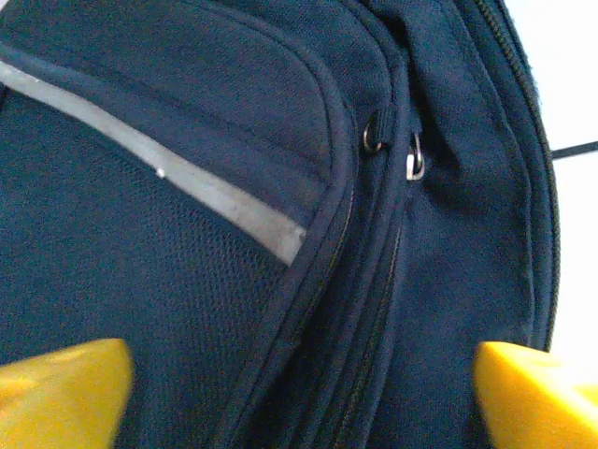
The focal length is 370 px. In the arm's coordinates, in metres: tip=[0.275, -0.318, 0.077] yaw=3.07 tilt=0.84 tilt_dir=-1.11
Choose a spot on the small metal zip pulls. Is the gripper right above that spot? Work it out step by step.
Small metal zip pulls: pixel (416, 166)
Going straight down, the gripper lands at: (312, 359)
Gap right in the picture ≈ 0.028 m
Gap up in the picture ≈ 0.052 m
Picture right, in the arm's axes = (cos(yaw), sin(yaw)) = (cos(3.07), sin(3.07)) = (-0.997, 0.072)
Picture up, in the arm's axes = (-sin(yaw), cos(yaw)) = (-0.072, -0.997)
Move = gap right × picture right + gap up × picture up = 0.028 × (-0.997, 0.072) + 0.052 × (-0.072, -0.997) = (-0.032, -0.050) m
Target = tip + move = (0.275, -0.318) + (-0.032, -0.050) = (0.243, -0.368) m
Distance to move = √((-0.032)² + (-0.050)²) = 0.059 m
Lined up (within 0.02 m)? 0.059 ≥ 0.02, so no
